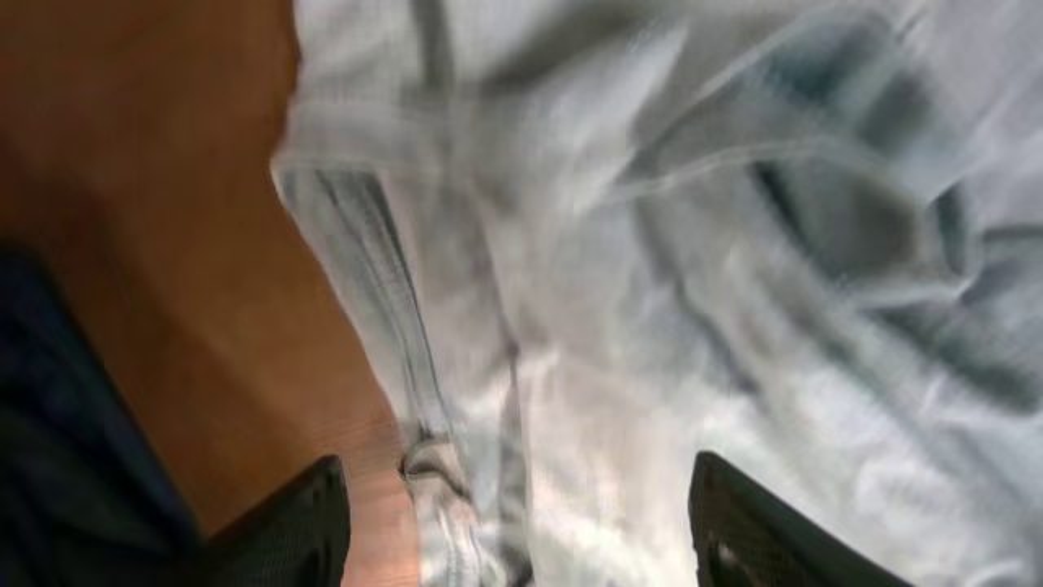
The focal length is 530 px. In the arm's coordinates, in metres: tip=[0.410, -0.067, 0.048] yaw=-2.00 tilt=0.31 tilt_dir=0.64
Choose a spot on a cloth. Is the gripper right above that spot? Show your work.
Cloth: at (668, 212)
Where the gripper would land: (572, 365)
Offset right in the image ≈ 0.022 m
Offset up in the image ≈ 0.042 m
Image right, in the arm's axes = (cos(yaw), sin(yaw)) = (cos(-2.00), sin(-2.00)) = (-0.416, -0.909)
Image up, in the arm's axes = (-sin(yaw), cos(yaw)) = (0.909, -0.416)
Move = offset right * image right + offset up * image up = 0.022 * (-0.416, -0.909) + 0.042 * (0.909, -0.416) = (0.029, -0.037) m
New position = tip + move = (0.410, -0.067) + (0.029, -0.037) = (0.439, -0.104) m
Distance to move = sqrt(0.029^2 + (-0.037)^2) = 0.047 m
Lined up (within 0.02 m)? 0.047 >= 0.02, so no
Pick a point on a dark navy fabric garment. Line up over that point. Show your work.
Dark navy fabric garment: at (95, 519)
Where the gripper would land: (572, 365)
Offset right in the image ≈ -0.153 m
Offset up in the image ≈ -0.065 m
Image right, in the arm's axes = (cos(yaw), sin(yaw)) = (cos(-2.00), sin(-2.00)) = (-0.416, -0.909)
Image up, in the arm's axes = (-sin(yaw), cos(yaw)) = (0.909, -0.416)
Move = offset right * image right + offset up * image up = -0.153 * (-0.416, -0.909) + (-0.065) * (0.909, -0.416) = (0.005, 0.166) m
New position = tip + move = (0.410, -0.067) + (0.005, 0.166) = (0.415, 0.099) m
Distance to move = sqrt(0.005^2 + 0.166^2) = 0.166 m
Lined up before the move (within 0.02 m)? 0.166 >= 0.02, so no
